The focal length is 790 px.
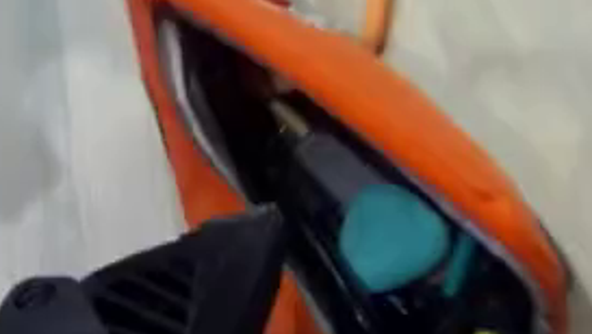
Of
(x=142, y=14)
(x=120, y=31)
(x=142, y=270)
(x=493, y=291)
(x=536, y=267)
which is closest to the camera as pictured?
(x=142, y=270)

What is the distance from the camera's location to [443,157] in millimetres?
226

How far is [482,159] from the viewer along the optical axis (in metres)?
0.237

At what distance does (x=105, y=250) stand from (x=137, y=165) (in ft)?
0.134

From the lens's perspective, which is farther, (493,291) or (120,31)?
(120,31)

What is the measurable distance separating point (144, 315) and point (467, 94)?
8.38 inches

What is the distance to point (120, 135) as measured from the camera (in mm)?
402

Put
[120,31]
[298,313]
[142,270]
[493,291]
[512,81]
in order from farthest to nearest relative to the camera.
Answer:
1. [120,31]
2. [512,81]
3. [493,291]
4. [298,313]
5. [142,270]

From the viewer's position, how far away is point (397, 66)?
1.143ft

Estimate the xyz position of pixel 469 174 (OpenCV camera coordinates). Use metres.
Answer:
(0.049, 0.002, 0.224)

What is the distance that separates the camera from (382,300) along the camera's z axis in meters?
0.292

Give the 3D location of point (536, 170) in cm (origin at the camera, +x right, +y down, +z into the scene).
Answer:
(9.5, 0.1, 30.5)

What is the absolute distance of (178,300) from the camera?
0.508 ft

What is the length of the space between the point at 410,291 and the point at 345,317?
26 mm

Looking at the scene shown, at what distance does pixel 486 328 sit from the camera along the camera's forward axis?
275 mm

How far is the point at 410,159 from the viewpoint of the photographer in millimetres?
225

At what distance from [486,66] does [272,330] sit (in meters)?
0.153

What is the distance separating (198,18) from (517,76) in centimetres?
13.1

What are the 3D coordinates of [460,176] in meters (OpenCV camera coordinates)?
(0.046, 0.003, 0.221)

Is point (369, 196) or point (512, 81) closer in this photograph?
point (369, 196)

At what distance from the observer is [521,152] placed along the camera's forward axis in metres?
0.310

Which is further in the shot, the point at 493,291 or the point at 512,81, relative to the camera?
the point at 512,81

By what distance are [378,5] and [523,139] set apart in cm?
9.4
